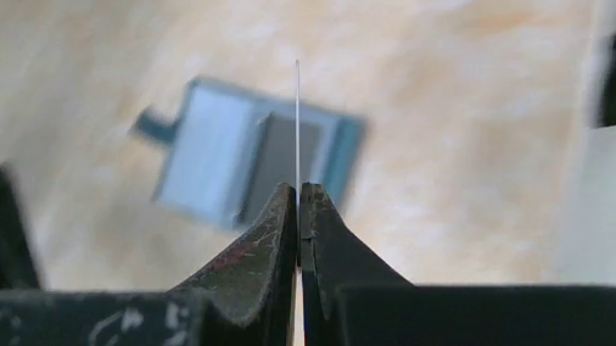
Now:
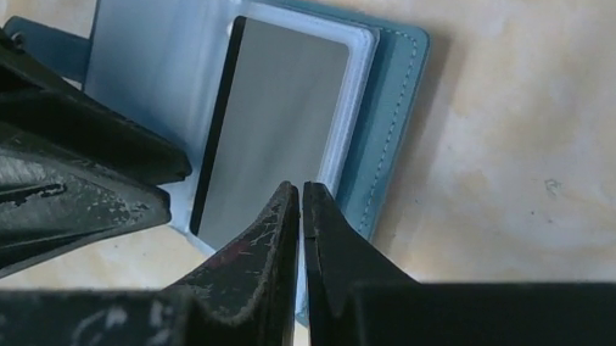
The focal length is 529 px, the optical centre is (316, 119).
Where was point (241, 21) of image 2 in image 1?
[269, 119]
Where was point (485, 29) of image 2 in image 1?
[383, 119]
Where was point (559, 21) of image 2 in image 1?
[413, 116]
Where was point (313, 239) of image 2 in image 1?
on the gripper
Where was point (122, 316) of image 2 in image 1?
on the gripper
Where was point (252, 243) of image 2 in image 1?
on the gripper
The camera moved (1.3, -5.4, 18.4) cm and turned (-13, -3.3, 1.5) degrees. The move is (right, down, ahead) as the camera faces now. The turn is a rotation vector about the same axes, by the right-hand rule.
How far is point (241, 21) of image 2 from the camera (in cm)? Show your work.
Match in image 1: (269, 119)
Lens distortion: small
Corrected for the turn = (269, 119) rotated by (13, 3.3, -1.5) degrees = (297, -2)
Shift in x = 297 - 241 = 56 px
Pixels from centre = 297 - 316 = -19 px
Depth = (focal length × move right - pixels from centre × move ahead) / shift = (529 × 1.3 - (-19) × 18.4) / 56 = (687.7 - (-349.6)) / 56 = 1037.3 / 56 = 18.5 cm
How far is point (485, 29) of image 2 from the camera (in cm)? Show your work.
Match in image 1: (383, 119)
Lens distortion: small
Corrected for the turn = (383, 119) rotated by (13, 3.3, -1.5) degrees = (415, -6)
Shift in x = 415 - 485 = -70 px
Pixels from centre = 415 - 316 = 99 px
Depth = (focal length × move right - pixels from centre × move ahead) / shift = (529 × 1.3 - 99 × 18.4) / (-70) = (687.7 - 1821.6) / (-70) = -1133.9 / (-70) = 16.2 cm
